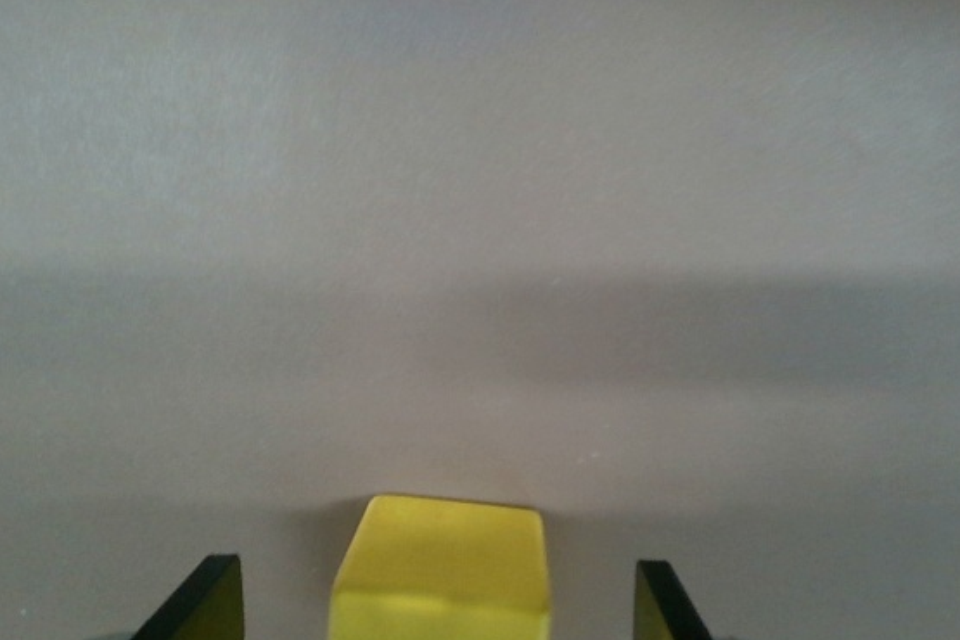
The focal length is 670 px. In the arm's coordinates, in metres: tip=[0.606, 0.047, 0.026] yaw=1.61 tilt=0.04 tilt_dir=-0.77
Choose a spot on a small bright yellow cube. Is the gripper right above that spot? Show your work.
Small bright yellow cube: pixel (436, 614)
Where the gripper would land: (444, 576)
Offset right in the picture ≈ 0.000 m
Offset up in the picture ≈ 0.000 m
Picture right, in the arm's axes = (cos(yaw), sin(yaw)) = (cos(1.61), sin(1.61)) = (-0.039, 0.999)
Picture up, in the arm's axes = (-sin(yaw), cos(yaw)) = (-0.999, -0.039)
Move = offset right * picture right + offset up * picture up = 0.000 * (-0.039, 0.999) + 0.000 * (-0.999, -0.039) = (0.000, 0.000) m
Target = tip + move = (0.606, 0.047) + (0.000, 0.000) = (0.606, 0.047) m
Distance to move = sqrt(0.000^2 + 0.000^2) = 0.000 m
Lined up (within 0.02 m)? 0.000 < 0.02, so yes
